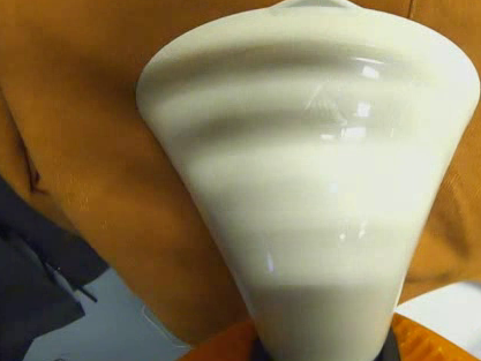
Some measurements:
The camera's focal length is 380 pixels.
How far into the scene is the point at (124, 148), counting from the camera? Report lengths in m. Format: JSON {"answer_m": 0.125}
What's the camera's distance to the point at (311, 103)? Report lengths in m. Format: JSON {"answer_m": 0.087}
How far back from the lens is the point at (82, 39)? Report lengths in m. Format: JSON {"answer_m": 0.103}
